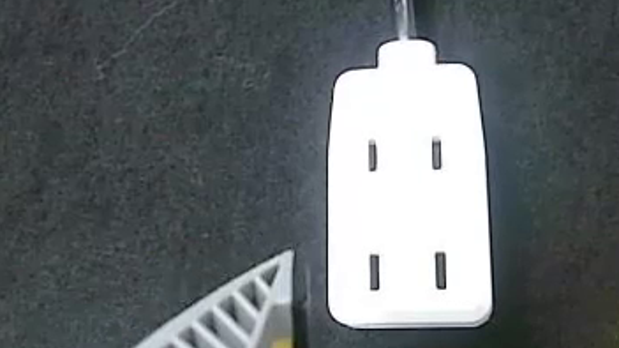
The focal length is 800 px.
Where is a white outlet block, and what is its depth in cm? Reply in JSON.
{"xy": [406, 163], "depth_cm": 14.6}
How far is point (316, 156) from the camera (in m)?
0.17
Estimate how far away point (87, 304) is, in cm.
16.6
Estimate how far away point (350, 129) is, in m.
0.15
